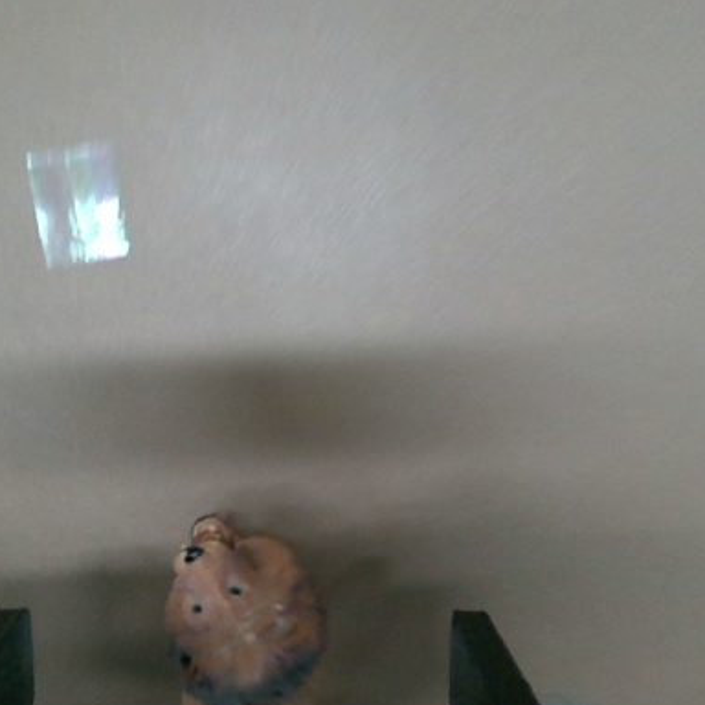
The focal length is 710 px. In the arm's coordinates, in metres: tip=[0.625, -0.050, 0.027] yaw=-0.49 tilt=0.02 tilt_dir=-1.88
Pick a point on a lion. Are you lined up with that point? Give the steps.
Lion: at (239, 643)
Where the gripper would land: (243, 627)
Offset right in the image: about 0.002 m
Offset up in the image: about 0.010 m (measured parallel to the ground, though from here the point appears below the landing spot)
Image right, in the arm's axes = (cos(yaw), sin(yaw)) = (cos(-0.49), sin(-0.49)) = (0.882, -0.471)
Image up, in the arm's axes = (-sin(yaw), cos(yaw)) = (0.471, 0.882)
Move = offset right * image right + offset up * image up = 0.002 * (0.882, -0.471) + 0.010 * (0.471, 0.882) = (0.006, 0.008) m
Goal = tip + move = (0.625, -0.050) + (0.006, 0.008) = (0.631, -0.042) m
Distance to move = sqrt(0.006^2 + 0.008^2) = 0.010 m
Lined up (within 0.02 m)? 0.010 < 0.02, so yes
